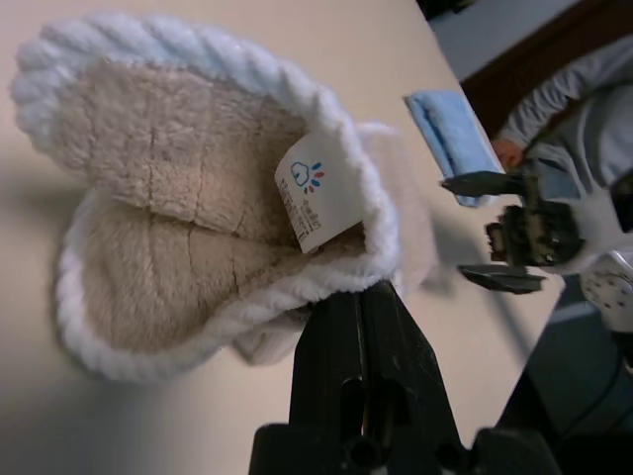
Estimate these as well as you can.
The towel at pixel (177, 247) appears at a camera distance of 0.13 metres.
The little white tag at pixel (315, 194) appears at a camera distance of 0.10 metres.
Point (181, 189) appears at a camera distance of 0.13 metres.
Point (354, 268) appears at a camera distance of 0.09 metres.
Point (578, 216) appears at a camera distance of 0.32 metres.
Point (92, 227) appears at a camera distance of 0.15 metres.
